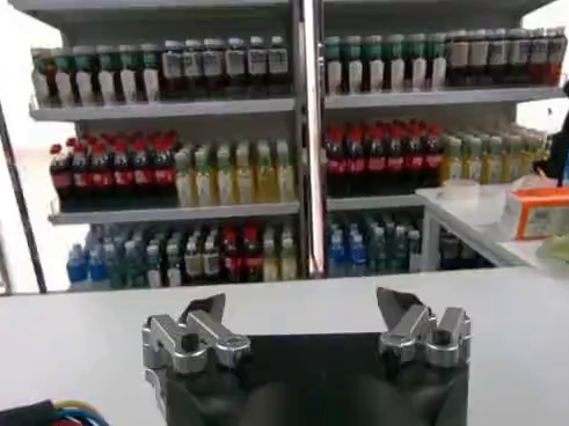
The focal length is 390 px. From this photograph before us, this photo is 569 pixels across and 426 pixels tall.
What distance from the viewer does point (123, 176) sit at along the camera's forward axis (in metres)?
1.351

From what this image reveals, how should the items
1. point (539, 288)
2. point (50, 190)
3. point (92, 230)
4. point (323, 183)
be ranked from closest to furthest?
point (539, 288), point (323, 183), point (92, 230), point (50, 190)

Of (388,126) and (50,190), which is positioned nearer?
(388,126)

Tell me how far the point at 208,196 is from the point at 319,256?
45.1 centimetres

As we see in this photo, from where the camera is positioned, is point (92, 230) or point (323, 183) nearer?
point (323, 183)

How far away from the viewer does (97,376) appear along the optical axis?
17.75 inches

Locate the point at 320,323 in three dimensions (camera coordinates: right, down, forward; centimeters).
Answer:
(5.1, 15.5, 53.3)

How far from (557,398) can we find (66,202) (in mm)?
1492

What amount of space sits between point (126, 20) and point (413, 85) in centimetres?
110.3

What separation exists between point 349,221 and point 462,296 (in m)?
1.011

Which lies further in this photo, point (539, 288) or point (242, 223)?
point (242, 223)

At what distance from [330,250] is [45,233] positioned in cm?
157.2

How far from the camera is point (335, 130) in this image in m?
1.407

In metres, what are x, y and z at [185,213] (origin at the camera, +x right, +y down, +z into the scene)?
(-0.346, 0.002, 1.359)

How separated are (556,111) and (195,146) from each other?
4.620 ft

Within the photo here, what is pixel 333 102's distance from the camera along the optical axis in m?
1.281

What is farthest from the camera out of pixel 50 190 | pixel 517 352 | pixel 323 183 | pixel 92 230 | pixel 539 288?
pixel 50 190

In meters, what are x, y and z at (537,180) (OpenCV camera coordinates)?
(0.568, -0.074, 0.842)

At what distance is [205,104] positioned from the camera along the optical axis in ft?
4.225

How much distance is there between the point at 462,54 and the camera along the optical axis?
51.58 inches

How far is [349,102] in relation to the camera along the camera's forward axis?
4.262 ft

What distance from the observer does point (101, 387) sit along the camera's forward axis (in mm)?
434

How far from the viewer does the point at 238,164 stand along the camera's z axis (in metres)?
1.361
